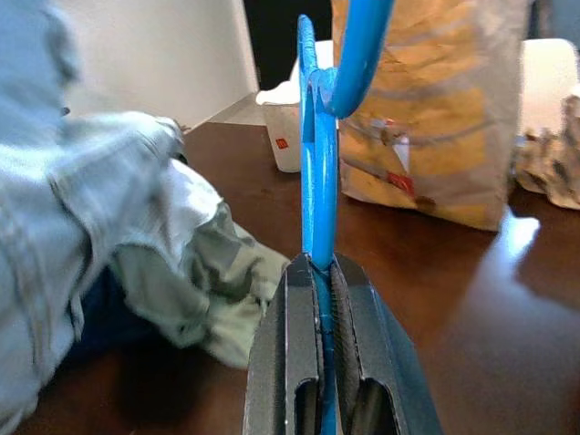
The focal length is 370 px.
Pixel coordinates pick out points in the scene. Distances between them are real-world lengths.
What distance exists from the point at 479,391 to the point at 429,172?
0.218 m

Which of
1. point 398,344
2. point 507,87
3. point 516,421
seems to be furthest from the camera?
point 507,87

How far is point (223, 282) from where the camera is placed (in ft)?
1.121

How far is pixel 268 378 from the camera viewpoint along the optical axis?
6.9 cm

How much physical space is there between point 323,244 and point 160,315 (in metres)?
0.238

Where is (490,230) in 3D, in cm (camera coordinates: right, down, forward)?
(22.2, 1.4, 40.8)

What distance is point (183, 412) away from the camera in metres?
0.303

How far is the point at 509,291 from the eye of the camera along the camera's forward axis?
1.119 ft

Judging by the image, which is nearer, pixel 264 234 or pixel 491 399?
pixel 491 399

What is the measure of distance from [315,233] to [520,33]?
36.5 centimetres

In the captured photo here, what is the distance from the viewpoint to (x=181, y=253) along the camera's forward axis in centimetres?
30.2

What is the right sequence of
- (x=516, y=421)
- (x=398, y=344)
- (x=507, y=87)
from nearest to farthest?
(x=398, y=344)
(x=516, y=421)
(x=507, y=87)

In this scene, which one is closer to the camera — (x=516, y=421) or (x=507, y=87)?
(x=516, y=421)

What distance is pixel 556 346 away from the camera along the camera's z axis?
29.3 cm

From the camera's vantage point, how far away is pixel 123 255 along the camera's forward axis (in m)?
0.273

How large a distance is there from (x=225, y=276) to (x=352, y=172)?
21.7 cm

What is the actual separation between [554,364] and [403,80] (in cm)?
27.7

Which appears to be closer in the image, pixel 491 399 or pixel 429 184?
pixel 491 399

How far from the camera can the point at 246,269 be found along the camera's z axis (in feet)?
1.166

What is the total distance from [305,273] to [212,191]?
27.4 centimetres

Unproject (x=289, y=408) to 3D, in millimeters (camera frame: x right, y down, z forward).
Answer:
(0, 33, 63)

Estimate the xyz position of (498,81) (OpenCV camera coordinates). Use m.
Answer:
(0.196, -0.128, 0.344)

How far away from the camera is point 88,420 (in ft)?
1.003
